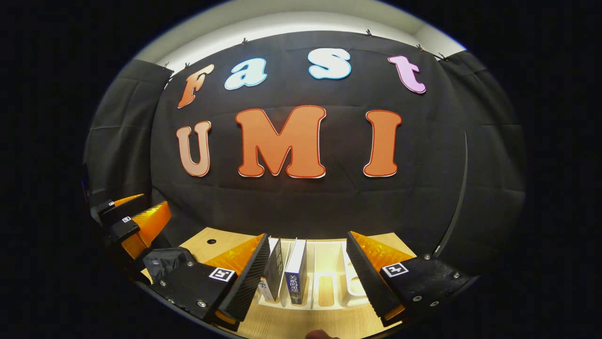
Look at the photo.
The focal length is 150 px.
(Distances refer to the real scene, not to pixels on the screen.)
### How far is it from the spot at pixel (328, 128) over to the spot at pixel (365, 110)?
7.0 in

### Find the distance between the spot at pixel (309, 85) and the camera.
20.3 in

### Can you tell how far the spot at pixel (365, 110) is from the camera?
20.1 in

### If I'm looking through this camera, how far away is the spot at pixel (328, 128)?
21.4 in

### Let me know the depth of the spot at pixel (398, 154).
21.5 in

